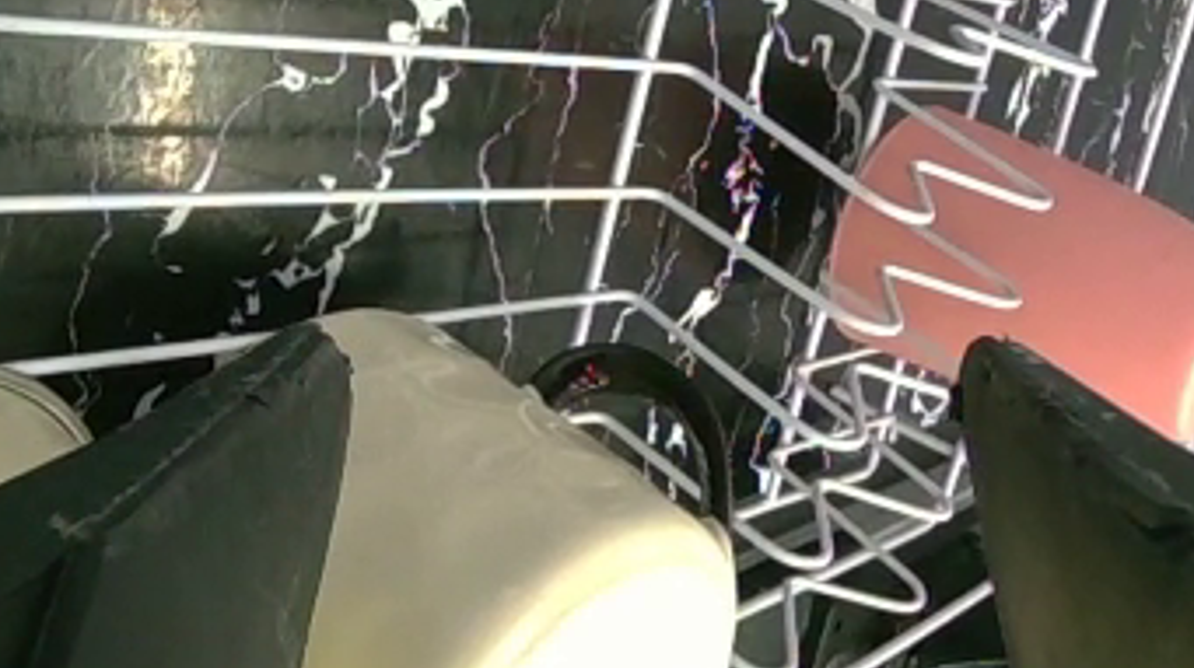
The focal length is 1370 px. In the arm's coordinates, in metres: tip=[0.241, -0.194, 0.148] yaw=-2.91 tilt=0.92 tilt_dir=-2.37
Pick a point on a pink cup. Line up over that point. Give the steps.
Pink cup: pixel (1143, 302)
Spot straight below the gripper: (50, 45)
Error right in the picture ≈ 0.218 m
Error up in the picture ≈ -0.100 m
Picture right, in the arm's axes = (cos(yaw), sin(yaw)) = (cos(-2.91), sin(-2.91)) = (-0.973, -0.230)
Picture up, in the arm's axes = (-sin(yaw), cos(yaw)) = (0.230, -0.973)
Move = error right × picture right + error up × picture up = 0.218 × (-0.973, -0.230) + (-0.100) × (0.230, -0.973) = (-0.235, 0.047) m
Target = tip + move = (0.241, -0.194) + (-0.235, 0.047) = (0.006, -0.147) m
Distance to move = √((-0.235)² + 0.047²) = 0.240 m
Already lined up (within 0.02 m)? 0.240 ≥ 0.02, so no
